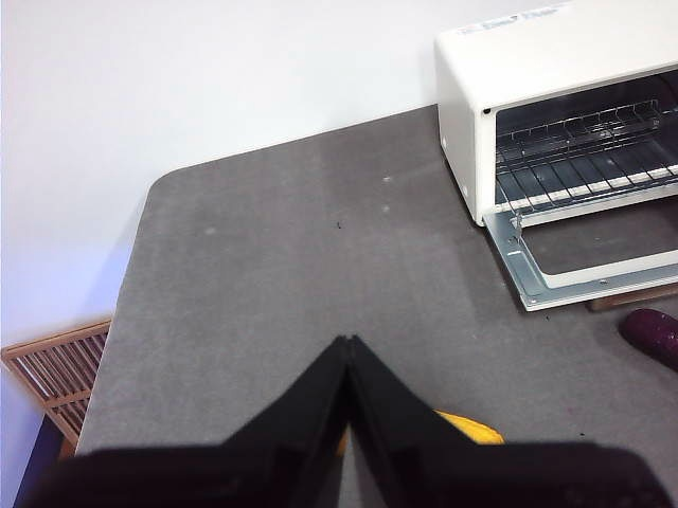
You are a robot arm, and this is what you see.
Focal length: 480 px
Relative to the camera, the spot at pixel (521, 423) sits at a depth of 0.47 m.
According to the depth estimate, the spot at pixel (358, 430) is 0.11 m from the camera.
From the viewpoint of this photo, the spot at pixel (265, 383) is 0.56 m away.
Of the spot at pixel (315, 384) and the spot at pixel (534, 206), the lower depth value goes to the spot at pixel (315, 384).
